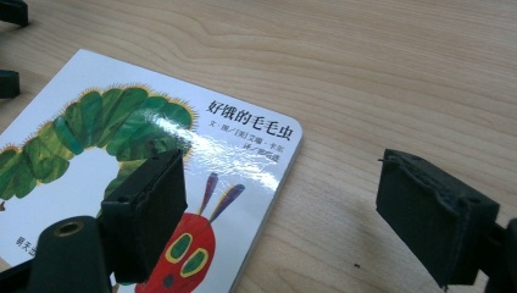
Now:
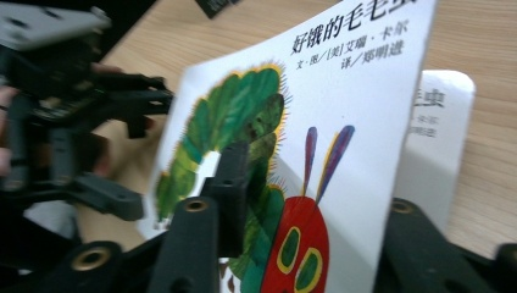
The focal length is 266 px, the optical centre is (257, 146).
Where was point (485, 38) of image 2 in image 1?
[300, 12]
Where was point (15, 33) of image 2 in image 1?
out of view
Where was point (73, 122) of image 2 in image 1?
out of view
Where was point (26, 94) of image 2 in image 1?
out of view
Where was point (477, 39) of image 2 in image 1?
[295, 12]
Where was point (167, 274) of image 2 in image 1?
on the gripper
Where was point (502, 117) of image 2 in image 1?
[308, 71]
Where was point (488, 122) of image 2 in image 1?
[299, 74]
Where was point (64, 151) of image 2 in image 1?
out of view
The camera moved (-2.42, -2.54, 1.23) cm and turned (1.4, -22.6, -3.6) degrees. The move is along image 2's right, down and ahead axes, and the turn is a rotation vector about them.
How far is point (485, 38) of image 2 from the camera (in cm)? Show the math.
Same point in image 1: (300, 12)
Lens distortion: small
With the camera's turn undone = (300, 12) rotated by (-1.4, 22.6, 3.6) degrees = (431, 6)
Disparity in x = 431 - 485 = -54 px
Pixels from centre = 431 - 257 = 174 px
Depth = (focal length × move right - pixels from centre × move ahead) / disparity = (266 × (-2.42) - 174 × 1.23) / (-54) = (-643.72 - 214.02) / (-54) = -857.74 / (-54) = 15.9 cm
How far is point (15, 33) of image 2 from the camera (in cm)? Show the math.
Same point in image 1: out of view, so can't triangulate
Depth ≈ 14.1 cm
